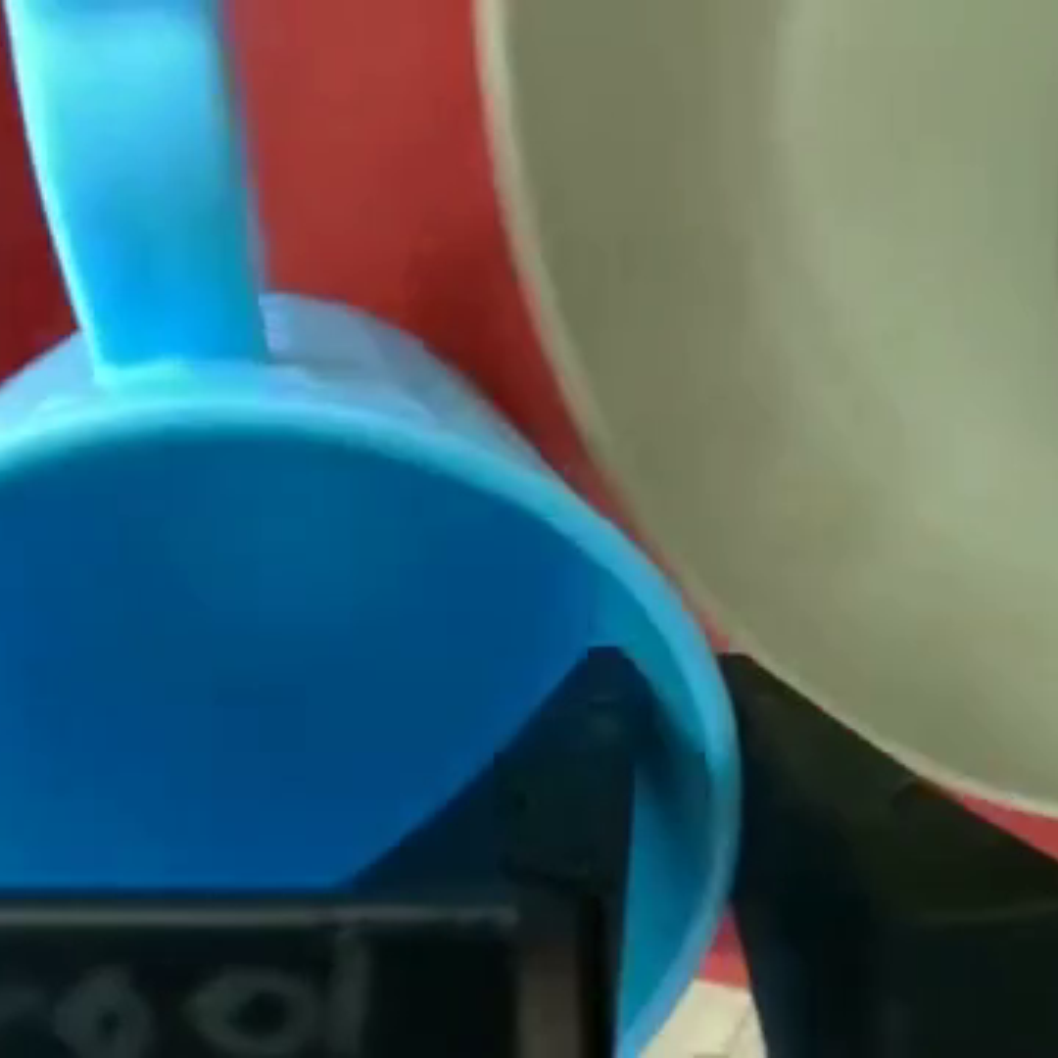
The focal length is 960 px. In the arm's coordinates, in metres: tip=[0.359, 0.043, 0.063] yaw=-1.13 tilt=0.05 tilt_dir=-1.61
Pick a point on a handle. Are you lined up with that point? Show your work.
Handle: pixel (130, 204)
Going straight down, the gripper lands at: (682, 702)
Offset right in the image ≈ -0.047 m
Offset up in the image ≈ 0.055 m
Image right, in the arm's axes = (cos(yaw), sin(yaw)) = (cos(-1.13), sin(-1.13)) = (0.427, -0.904)
Image up, in the arm's axes = (-sin(yaw), cos(yaw)) = (0.904, 0.427)
Move = offset right · image right + offset up · image up = -0.047 · (0.427, -0.904) + 0.055 · (0.904, 0.427) = (0.030, 0.066) m
Goal = tip + move = (0.359, 0.043) + (0.030, 0.066) = (0.389, 0.109) m
Length of the move = √(0.030² + 0.066²) = 0.072 m
Lined up (within 0.02 m)? 0.072 ≥ 0.02, so no
